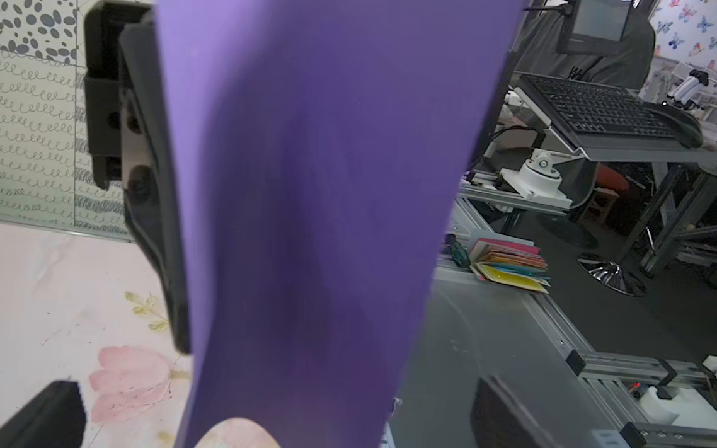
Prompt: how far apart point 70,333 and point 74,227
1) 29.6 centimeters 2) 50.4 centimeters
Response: 1)

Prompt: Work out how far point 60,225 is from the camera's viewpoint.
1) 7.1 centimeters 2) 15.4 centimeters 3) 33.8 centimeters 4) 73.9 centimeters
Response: 4)

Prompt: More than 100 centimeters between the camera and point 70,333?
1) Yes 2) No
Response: 2)

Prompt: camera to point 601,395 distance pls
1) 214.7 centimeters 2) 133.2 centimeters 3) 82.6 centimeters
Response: 3)

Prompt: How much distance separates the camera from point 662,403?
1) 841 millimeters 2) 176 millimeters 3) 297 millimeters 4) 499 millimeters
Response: 1)

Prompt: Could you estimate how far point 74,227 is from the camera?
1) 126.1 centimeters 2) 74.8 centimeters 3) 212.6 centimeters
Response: 2)

